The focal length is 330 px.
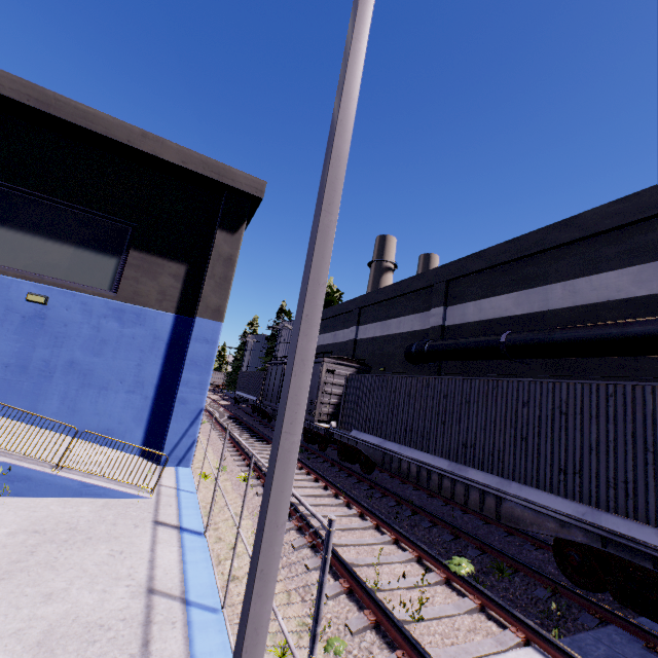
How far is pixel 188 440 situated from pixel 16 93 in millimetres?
11651

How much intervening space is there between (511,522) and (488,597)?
244 cm

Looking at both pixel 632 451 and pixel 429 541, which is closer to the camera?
pixel 632 451

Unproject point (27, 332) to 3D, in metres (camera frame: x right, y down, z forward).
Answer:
(-9.12, 0.11, 9.95)

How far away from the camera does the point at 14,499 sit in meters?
6.79

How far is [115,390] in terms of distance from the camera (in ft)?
35.3

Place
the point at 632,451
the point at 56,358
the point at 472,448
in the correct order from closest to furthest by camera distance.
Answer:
the point at 632,451, the point at 472,448, the point at 56,358

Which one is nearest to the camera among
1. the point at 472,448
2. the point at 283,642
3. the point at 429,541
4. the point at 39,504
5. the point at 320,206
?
the point at 320,206

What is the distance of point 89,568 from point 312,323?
5482 millimetres

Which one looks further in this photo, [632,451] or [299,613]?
[632,451]

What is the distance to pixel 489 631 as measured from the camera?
493cm

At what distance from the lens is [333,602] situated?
5020 millimetres

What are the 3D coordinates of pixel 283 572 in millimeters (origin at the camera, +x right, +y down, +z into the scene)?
(-801, 4258, 5762)

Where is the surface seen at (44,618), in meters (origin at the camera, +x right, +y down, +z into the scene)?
(-3.38, 3.44, 3.91)

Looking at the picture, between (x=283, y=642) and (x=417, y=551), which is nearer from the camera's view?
(x=283, y=642)

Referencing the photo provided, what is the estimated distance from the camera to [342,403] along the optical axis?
606 inches

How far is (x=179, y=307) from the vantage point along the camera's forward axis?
1188 centimetres

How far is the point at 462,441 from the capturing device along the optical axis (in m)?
9.15

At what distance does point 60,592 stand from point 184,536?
7.32 feet

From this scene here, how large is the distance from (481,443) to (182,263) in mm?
11349

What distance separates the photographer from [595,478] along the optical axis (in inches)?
247

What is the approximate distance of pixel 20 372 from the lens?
9773 millimetres

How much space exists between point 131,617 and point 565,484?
25.4ft
